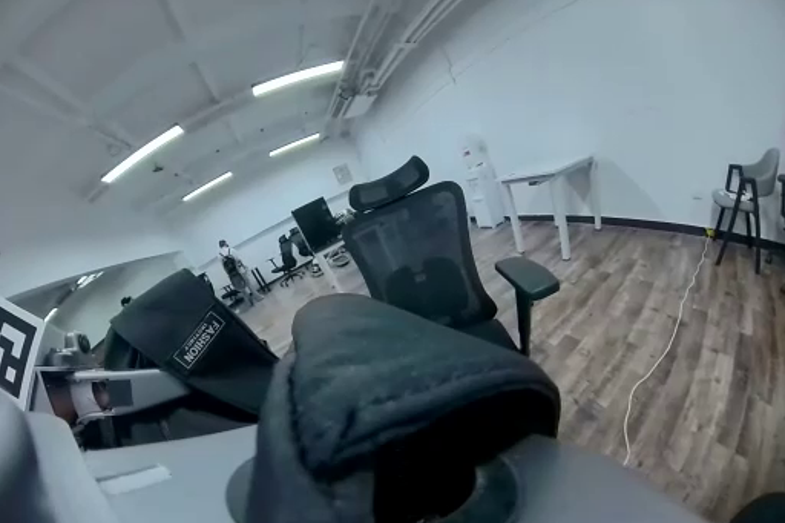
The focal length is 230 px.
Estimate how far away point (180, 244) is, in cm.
470.3
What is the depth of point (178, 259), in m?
4.715
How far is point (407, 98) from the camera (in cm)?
344.4
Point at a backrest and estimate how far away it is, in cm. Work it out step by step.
Pixel: (408, 247)
Edges: (358, 266), (468, 234)
Size in the image = √((468 - 358)² + (266 - 234)²) = 115 px
Physical size ≈ 46.0 cm
Depth = focal length · physical size / size in the image = 230 · 46.0 / 115 = 92.0 cm
